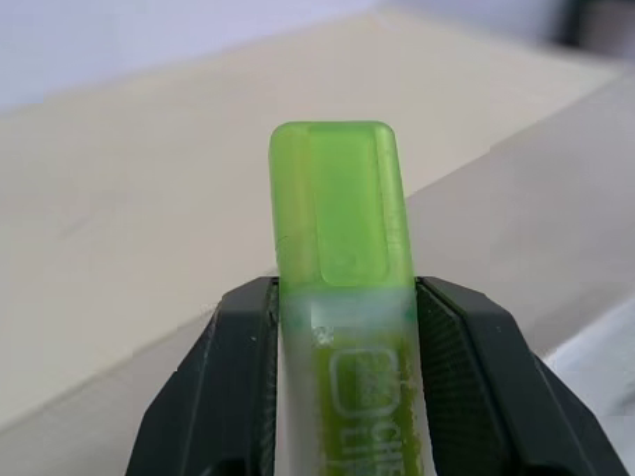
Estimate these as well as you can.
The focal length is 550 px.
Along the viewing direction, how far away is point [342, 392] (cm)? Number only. 8.5
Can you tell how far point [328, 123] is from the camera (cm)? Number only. 10.4
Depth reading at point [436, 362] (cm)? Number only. 8.0
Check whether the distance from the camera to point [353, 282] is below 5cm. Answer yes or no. No
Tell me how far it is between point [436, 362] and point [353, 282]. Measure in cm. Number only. 1.9
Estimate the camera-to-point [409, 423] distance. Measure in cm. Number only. 8.4
